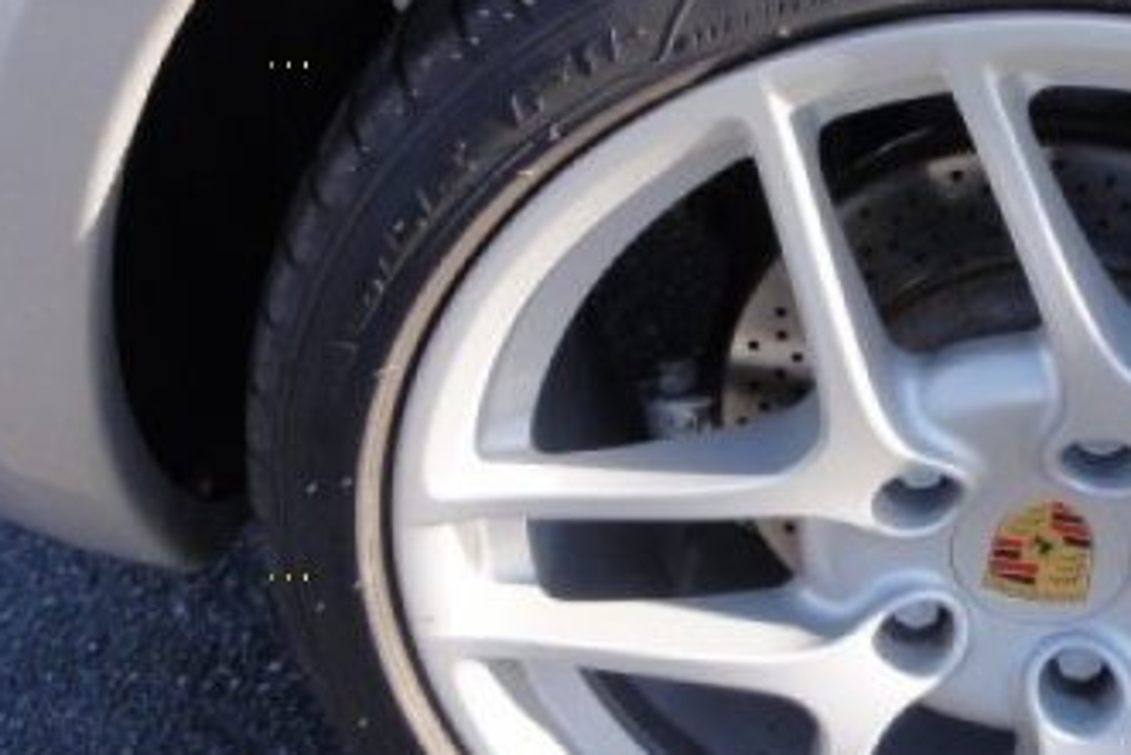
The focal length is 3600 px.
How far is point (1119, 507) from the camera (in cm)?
140.1
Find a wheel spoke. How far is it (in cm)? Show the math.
Location: (674, 640)
Opposite edges: (415, 616), (900, 674)
Apparent size = √((900 − 415)² + (674 − 616)²) = 488 px
Real size ≈ 19.8 cm
Distance from the camera = focal length × real size ÷ apparent size = 3600 × 19.8 ÷ 488 = 146.1 cm
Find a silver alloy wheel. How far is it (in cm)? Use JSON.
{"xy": [1067, 466], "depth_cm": 139.5}
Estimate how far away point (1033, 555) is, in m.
1.42
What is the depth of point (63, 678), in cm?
176.3
